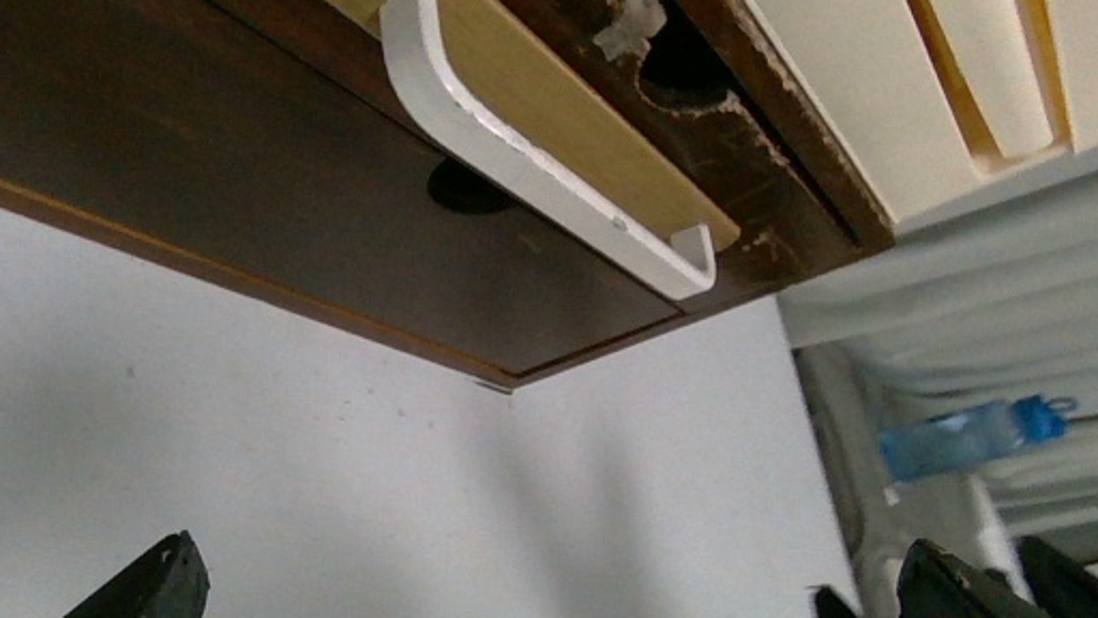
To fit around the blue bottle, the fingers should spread 6.2 cm.
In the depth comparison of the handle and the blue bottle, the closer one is the handle.
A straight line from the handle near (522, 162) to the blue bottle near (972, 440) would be 90.5 cm long.
